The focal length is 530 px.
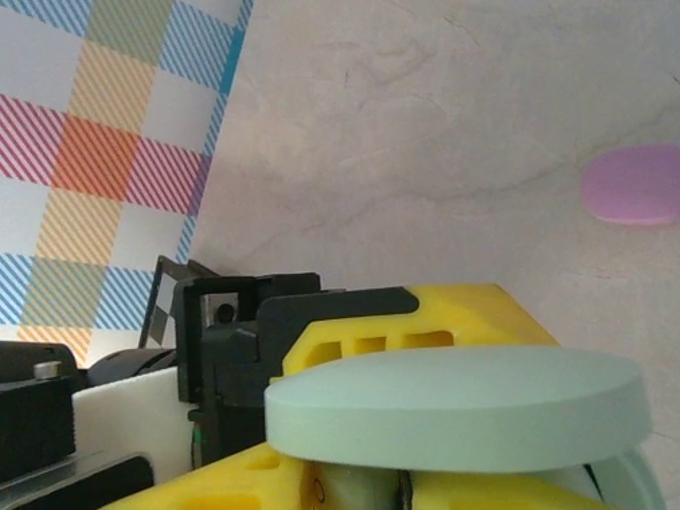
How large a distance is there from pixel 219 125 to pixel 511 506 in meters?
0.727

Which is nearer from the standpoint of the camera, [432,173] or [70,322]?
[432,173]

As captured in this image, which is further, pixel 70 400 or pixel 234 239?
pixel 234 239

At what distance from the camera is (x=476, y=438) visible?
6.2 cm

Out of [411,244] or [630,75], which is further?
[411,244]

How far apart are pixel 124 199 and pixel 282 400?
0.666m

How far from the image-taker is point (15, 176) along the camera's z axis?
599 mm

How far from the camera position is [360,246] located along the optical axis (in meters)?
0.458

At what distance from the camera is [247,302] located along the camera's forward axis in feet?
0.506

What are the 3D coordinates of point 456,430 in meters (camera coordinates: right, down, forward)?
(0.014, 0.021, 0.062)

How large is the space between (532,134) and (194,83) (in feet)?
1.625

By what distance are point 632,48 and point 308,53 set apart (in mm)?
333

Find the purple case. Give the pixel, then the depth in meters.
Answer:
[643, 183], 0.273 meters

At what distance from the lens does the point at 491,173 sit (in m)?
0.372

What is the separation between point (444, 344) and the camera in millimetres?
109

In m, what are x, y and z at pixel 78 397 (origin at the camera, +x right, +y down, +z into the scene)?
(-0.063, 0.034, 0.126)

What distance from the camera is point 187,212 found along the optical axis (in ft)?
2.428

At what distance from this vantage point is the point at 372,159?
46.2 centimetres
